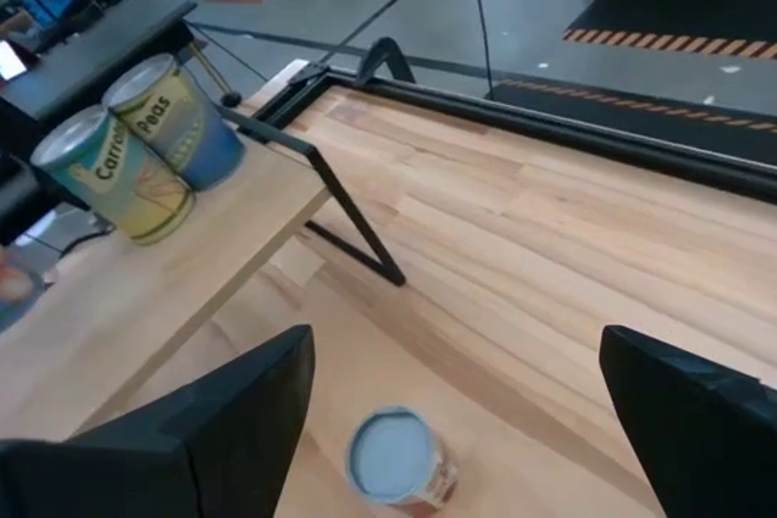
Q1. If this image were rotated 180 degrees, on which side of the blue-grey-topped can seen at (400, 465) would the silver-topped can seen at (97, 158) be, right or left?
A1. right

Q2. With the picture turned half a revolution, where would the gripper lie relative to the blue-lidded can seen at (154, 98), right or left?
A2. left

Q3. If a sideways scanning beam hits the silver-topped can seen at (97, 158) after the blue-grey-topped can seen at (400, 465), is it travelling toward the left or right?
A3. left

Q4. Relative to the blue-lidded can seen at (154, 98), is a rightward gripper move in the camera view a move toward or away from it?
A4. away from

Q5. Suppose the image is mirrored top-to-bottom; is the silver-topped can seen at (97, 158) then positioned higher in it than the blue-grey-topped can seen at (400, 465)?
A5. no

